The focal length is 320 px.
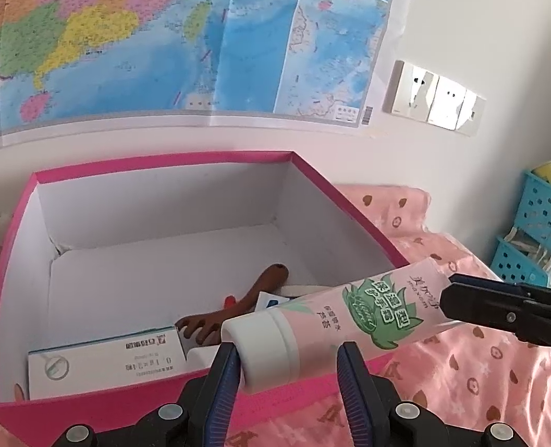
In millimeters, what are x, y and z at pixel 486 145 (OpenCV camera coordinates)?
(444, -185, 568)

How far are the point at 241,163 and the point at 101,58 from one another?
19.8cm

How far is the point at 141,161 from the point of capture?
0.992 feet

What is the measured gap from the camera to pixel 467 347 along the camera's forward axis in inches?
11.90

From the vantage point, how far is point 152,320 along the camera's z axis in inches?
10.58

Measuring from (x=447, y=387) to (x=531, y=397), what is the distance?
0.123 meters

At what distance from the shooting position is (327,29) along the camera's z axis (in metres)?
0.338

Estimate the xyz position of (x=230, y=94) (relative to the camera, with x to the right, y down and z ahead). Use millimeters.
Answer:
(-52, -147, 342)

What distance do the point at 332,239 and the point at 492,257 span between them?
32.38 inches

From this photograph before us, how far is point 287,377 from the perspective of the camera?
0.112 m

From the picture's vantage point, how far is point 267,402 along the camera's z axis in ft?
0.612

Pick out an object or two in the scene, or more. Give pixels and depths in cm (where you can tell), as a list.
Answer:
- white carton [107,355]: 18.2 cm
- map [80,5]
- pink box [163,161]: 31.4 cm

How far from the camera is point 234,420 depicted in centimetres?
18.5

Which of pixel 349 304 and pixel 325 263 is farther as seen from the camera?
pixel 325 263

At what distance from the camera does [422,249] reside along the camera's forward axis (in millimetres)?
470

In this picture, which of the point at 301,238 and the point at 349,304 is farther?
the point at 301,238

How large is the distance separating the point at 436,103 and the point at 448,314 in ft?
1.432

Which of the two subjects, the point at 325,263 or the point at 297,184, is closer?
the point at 325,263
